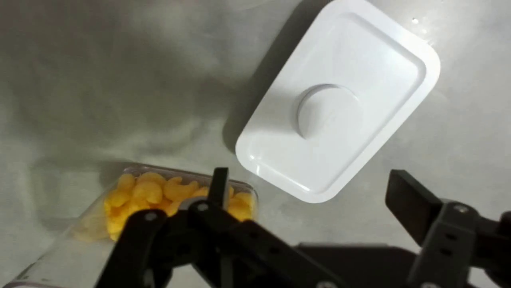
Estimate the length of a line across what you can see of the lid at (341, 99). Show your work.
Actual size ≈ 16.8 cm
Edge pixels: (281, 188), (395, 22)
Size in the image = √((395 - 281)² + (188 - 22)²) = 201 px
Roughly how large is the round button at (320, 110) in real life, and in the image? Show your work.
Actual size ≈ 5.2 cm
Edge pixels: (297, 113), (361, 107)
Size in the image = √((361 - 297)² + (113 - 107)²) = 64 px
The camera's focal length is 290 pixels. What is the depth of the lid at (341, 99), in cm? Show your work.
Distance = focal length × actual size / size in the image = 290 × 16.8 / 201 = 24.2 cm
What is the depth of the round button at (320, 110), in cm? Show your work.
Distance = focal length × actual size / size in the image = 290 × 5.2 / 64 = 23.6 cm
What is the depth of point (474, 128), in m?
0.27
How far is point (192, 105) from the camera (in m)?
0.28
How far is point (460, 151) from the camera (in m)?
0.28
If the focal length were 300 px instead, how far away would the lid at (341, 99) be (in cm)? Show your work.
Distance = focal length × actual size / size in the image = 300 × 16.8 / 201 = 25.1 cm
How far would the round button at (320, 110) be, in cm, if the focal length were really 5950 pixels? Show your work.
Distance = focal length × actual size / size in the image = 5950 × 5.2 / 64 = 483.4 cm
